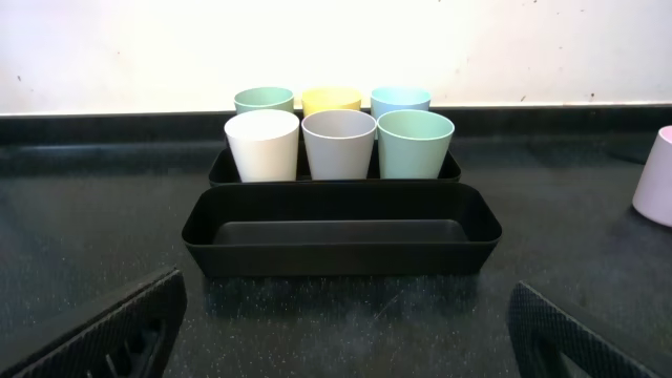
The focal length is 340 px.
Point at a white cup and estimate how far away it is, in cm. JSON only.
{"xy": [253, 124], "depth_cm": 35.7}
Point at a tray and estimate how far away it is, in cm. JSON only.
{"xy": [376, 226], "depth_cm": 34.2}
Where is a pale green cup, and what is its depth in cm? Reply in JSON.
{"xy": [414, 152], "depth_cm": 32.3}
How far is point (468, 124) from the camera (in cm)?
48.7
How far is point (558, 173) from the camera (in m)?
0.43
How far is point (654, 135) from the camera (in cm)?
49.7
